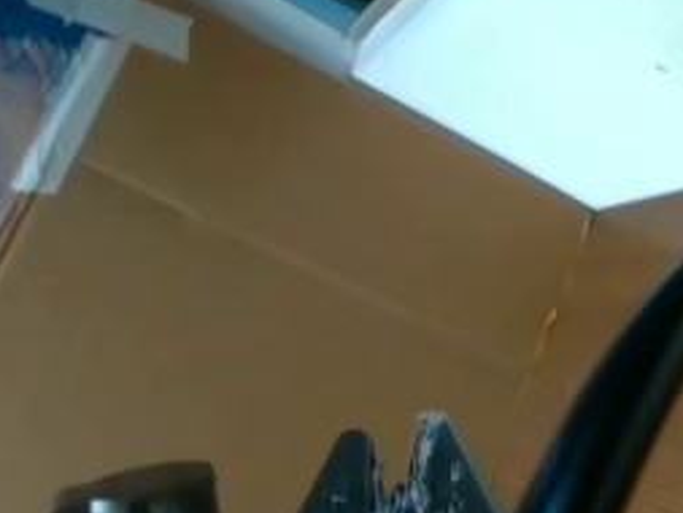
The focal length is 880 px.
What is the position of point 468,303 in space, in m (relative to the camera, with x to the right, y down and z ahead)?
(0.149, 0.054, 1.026)

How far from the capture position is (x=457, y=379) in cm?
101.6

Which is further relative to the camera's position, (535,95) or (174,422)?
(174,422)

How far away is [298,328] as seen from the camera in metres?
0.972

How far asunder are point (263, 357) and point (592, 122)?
0.424m

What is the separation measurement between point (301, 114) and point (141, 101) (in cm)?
17.6

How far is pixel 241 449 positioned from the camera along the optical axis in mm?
946

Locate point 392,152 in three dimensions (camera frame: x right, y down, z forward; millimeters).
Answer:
(60, -122, 1016)

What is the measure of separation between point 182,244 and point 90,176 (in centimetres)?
11.9

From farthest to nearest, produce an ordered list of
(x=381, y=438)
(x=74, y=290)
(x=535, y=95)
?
(x=74, y=290)
(x=535, y=95)
(x=381, y=438)

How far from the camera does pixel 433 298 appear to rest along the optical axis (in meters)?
1.015

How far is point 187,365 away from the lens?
0.939m

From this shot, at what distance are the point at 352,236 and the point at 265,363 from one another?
0.170 metres

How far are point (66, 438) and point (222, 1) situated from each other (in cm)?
49.5

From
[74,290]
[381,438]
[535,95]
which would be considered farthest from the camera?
[74,290]

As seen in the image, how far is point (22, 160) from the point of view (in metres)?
0.913

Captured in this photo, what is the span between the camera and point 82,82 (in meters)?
0.933

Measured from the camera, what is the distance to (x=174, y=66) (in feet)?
3.144

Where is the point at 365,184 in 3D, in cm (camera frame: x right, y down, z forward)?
(2.9, -8.3, 100.4)

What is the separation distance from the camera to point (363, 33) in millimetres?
932

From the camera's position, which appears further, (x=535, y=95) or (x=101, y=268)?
(x=101, y=268)

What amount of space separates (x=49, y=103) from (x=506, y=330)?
1.869 ft

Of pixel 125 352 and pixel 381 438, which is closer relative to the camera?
pixel 381 438
